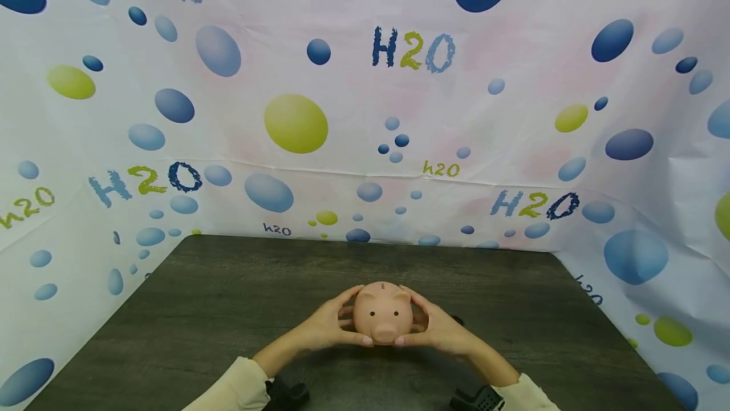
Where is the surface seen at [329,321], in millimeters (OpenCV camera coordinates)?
(-57, 197, 412)

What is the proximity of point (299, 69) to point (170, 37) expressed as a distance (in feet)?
0.713

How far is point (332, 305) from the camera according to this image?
44.1 cm

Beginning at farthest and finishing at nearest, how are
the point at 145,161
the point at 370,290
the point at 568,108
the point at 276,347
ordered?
the point at 145,161 → the point at 568,108 → the point at 370,290 → the point at 276,347

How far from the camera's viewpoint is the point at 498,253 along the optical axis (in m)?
0.732

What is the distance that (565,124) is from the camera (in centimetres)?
50.9

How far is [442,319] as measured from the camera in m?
0.424

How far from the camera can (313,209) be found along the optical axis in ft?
2.202

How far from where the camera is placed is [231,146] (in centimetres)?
56.7

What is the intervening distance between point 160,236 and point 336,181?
48.8 cm

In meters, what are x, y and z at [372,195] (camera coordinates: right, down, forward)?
(0.015, -0.024, 0.627)

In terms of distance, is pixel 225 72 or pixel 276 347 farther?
pixel 225 72

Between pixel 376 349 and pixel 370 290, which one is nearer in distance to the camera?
pixel 370 290

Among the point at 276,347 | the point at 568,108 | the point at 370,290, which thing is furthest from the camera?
the point at 568,108

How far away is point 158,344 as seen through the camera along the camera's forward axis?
0.473 meters

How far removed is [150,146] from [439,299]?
0.716m

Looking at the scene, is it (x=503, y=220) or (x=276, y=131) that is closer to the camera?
(x=276, y=131)

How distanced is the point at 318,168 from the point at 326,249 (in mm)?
251

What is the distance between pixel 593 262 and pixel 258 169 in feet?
2.695

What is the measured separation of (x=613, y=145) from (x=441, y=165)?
13.26 inches

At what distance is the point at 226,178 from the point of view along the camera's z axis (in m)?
0.633

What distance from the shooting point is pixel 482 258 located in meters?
0.711

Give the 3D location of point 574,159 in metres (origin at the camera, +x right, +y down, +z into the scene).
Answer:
(0.431, -0.104, 0.554)
